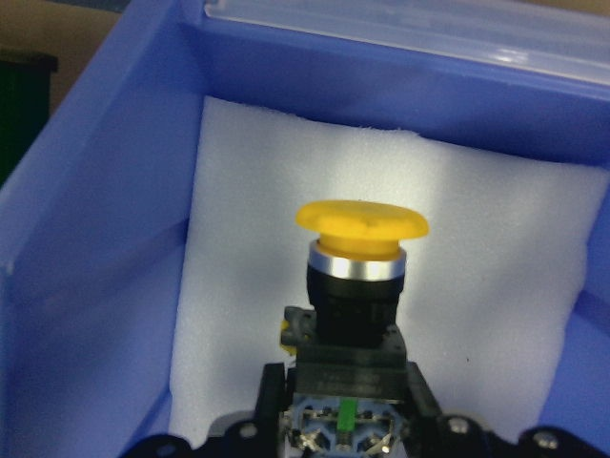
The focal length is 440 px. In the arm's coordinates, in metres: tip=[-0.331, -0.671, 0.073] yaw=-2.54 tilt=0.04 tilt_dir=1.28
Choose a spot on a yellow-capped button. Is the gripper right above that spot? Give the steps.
Yellow-capped button: pixel (358, 229)
Where the gripper would land: (339, 389)
Error right in the picture ≈ 0.006 m
Error up in the picture ≈ 0.061 m
Picture right, in the arm's axes = (cos(yaw), sin(yaw)) = (cos(-2.54), sin(-2.54)) = (-0.824, -0.566)
Picture up, in the arm's axes = (-sin(yaw), cos(yaw)) = (0.566, -0.824)
Move = error right × picture right + error up × picture up = 0.006 × (-0.824, -0.566) + 0.061 × (0.566, -0.824) = (0.030, -0.054) m
New position = tip + move = (-0.331, -0.671) + (0.030, -0.054) = (-0.301, -0.725) m
Distance to move = √(0.030² + (-0.054)²) = 0.062 m
Lined up (within 0.02 m)? 0.062 ≥ 0.02, so no
